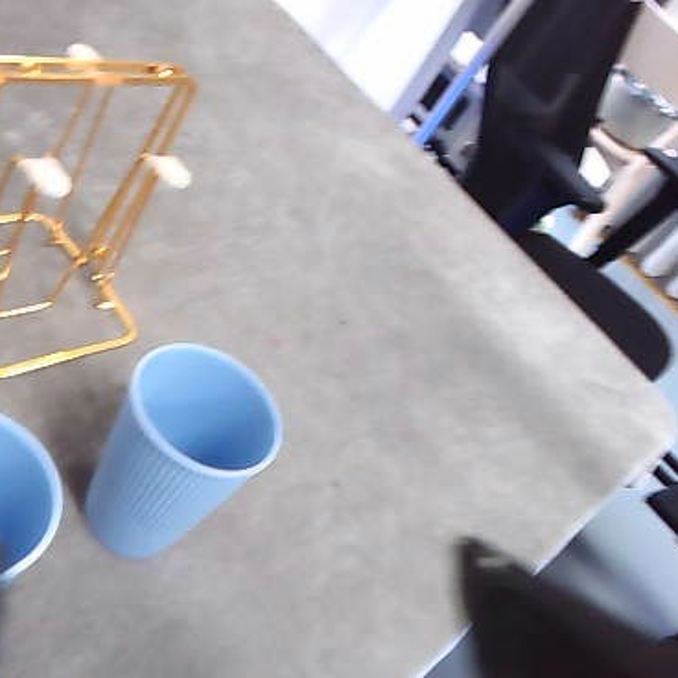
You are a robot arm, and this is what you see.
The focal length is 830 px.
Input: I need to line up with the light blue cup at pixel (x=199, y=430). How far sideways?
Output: Left by 0.7 in
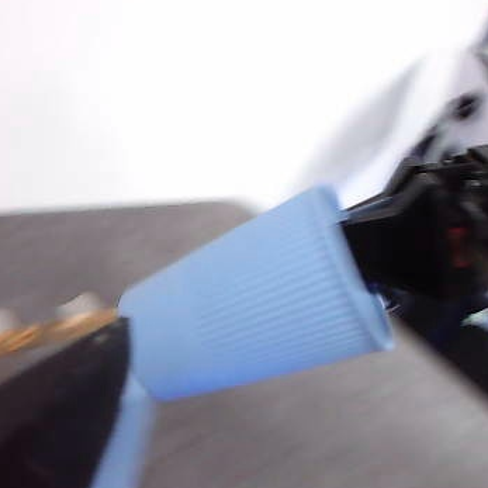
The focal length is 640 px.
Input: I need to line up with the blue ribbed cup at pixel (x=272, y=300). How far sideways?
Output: Left by 0.7 in
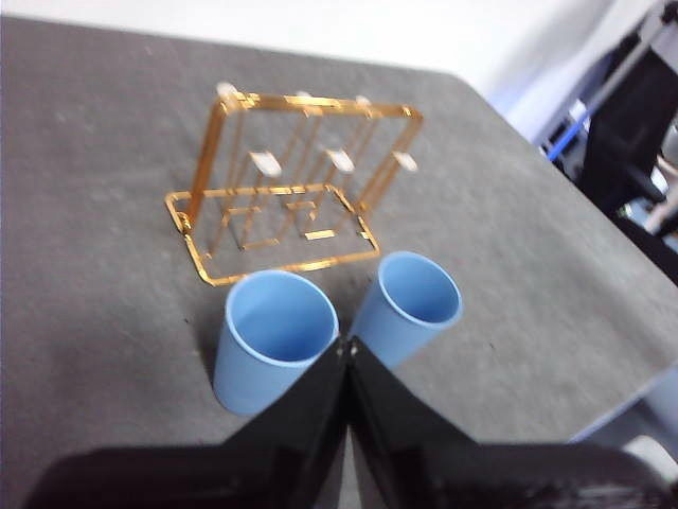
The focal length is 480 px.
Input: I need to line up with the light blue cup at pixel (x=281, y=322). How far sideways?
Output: Left by 2.1 in
